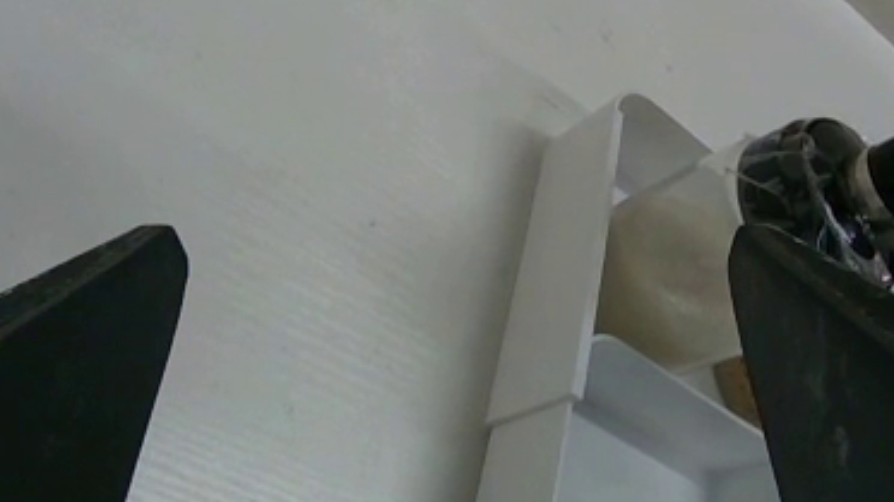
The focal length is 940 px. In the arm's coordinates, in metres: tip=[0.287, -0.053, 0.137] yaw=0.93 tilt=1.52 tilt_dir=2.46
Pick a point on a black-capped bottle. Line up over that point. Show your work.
Black-capped bottle: pixel (806, 178)
Going straight down, the gripper lands at: (139, 446)
Offset right in the picture ≈ 0.131 m
Offset up in the picture ≈ 0.073 m
Picture right, in the arm's axes = (cos(yaw), sin(yaw)) = (cos(0.93), sin(0.93)) = (0.598, 0.802)
Picture up, in the arm's axes = (-sin(yaw), cos(yaw)) = (-0.802, 0.598)
Move = offset right × picture right + offset up × picture up = 0.131 × (0.598, 0.802) + 0.073 × (-0.802, 0.598) = (0.020, 0.149) m
Target = tip + move = (0.287, -0.053) + (0.020, 0.149) = (0.307, 0.096) m
Length of the move = √(0.020² + 0.149²) = 0.150 m
Already lined up (within 0.02 m)? 0.150 ≥ 0.02, so no
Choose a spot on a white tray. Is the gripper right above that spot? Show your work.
White tray: pixel (609, 447)
Going straight down, the gripper lands at: (139, 446)
Offset right in the picture ≈ 0.156 m
Offset up in the picture ≈ 0.029 m
Picture right, in the arm's axes = (cos(yaw), sin(yaw)) = (cos(0.93), sin(0.93)) = (0.598, 0.802)
Picture up, in the arm's axes = (-sin(yaw), cos(yaw)) = (-0.802, 0.598)
Move = offset right × picture right + offset up × picture up = 0.156 × (0.598, 0.802) + 0.029 × (-0.802, 0.598) = (0.070, 0.142) m
Target = tip + move = (0.287, -0.053) + (0.070, 0.142) = (0.357, 0.089) m
Length of the move = √(0.070² + 0.142²) = 0.158 m
Lined up (within 0.02 m)? 0.158 ≥ 0.02, so no
